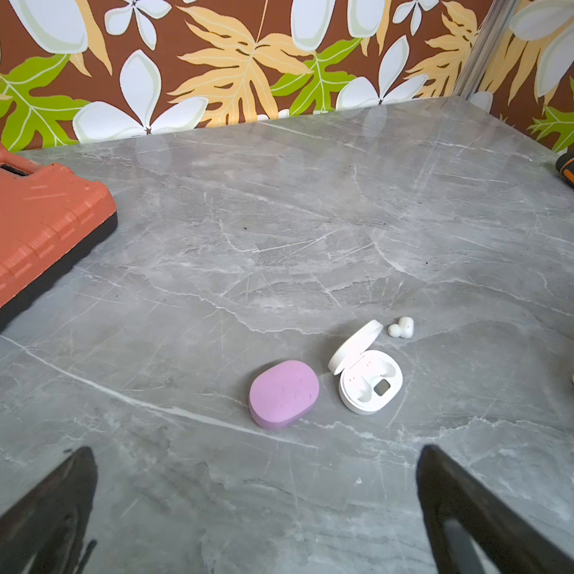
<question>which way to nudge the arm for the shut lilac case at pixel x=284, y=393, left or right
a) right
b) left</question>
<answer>a</answer>
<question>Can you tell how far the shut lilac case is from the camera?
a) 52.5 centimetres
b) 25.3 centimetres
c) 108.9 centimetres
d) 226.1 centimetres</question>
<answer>b</answer>
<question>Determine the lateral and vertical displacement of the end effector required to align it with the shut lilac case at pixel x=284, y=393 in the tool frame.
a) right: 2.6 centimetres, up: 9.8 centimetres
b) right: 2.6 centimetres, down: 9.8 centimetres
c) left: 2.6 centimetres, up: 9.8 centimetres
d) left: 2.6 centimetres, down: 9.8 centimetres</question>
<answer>b</answer>
